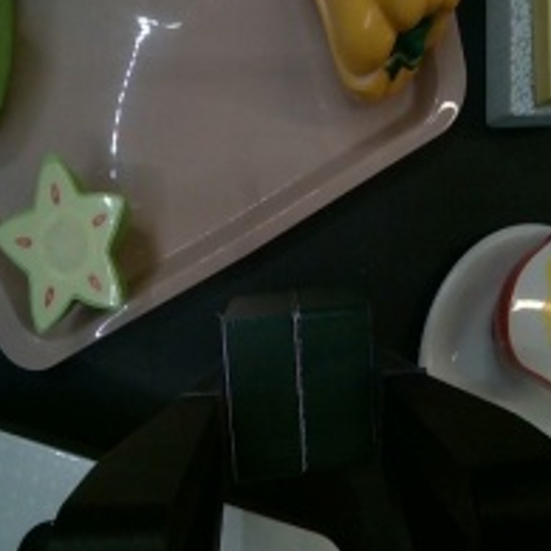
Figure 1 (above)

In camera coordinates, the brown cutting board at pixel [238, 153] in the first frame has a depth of 0.184 metres.
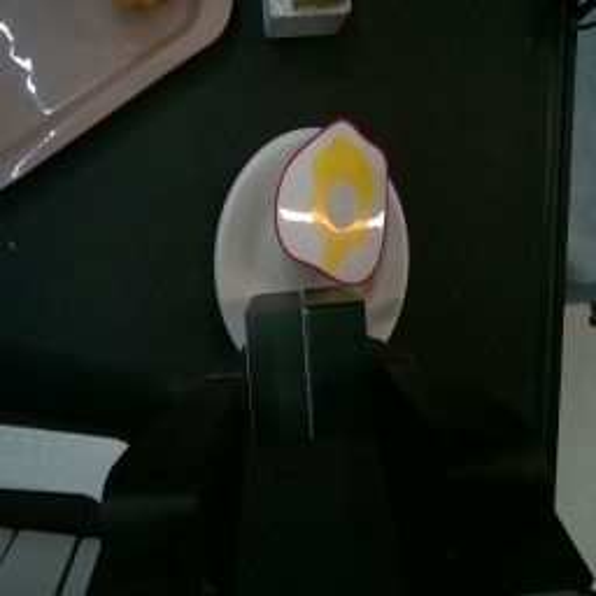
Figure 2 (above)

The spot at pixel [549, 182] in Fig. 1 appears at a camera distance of 0.190 metres.
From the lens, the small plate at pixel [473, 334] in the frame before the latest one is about 0.178 metres away.
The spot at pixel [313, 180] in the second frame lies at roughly 0.131 metres from the camera.
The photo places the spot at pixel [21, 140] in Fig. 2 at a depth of 0.140 metres.
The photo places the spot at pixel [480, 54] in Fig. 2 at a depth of 0.178 metres.
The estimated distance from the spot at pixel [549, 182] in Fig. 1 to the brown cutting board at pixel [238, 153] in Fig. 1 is 0.135 metres.
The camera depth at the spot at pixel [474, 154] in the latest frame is 0.184 metres.
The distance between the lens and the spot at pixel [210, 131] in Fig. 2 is 0.157 metres.
